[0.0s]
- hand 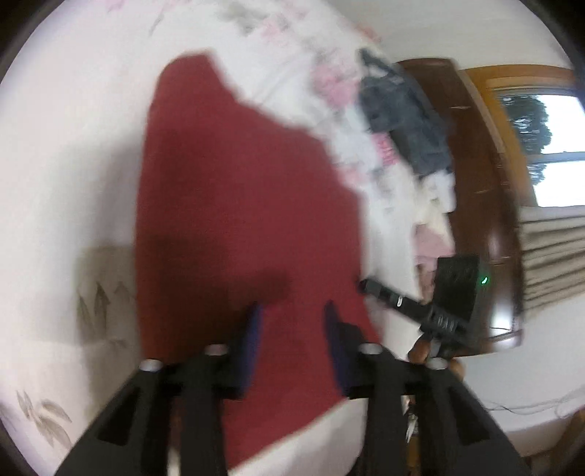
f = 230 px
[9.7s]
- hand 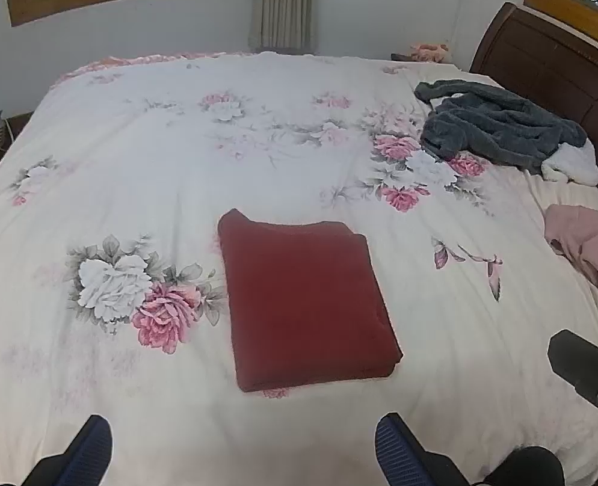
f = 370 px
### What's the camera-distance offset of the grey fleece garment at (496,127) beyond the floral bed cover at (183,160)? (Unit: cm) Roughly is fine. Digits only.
15

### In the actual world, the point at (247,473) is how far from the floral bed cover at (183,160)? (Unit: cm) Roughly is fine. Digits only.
72

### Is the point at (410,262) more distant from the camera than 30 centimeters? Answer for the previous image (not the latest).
Yes.

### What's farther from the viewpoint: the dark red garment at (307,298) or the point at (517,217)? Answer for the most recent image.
point at (517,217)

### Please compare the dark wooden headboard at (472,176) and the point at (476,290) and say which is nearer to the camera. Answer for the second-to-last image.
point at (476,290)

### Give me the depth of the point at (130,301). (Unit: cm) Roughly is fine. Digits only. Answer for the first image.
10

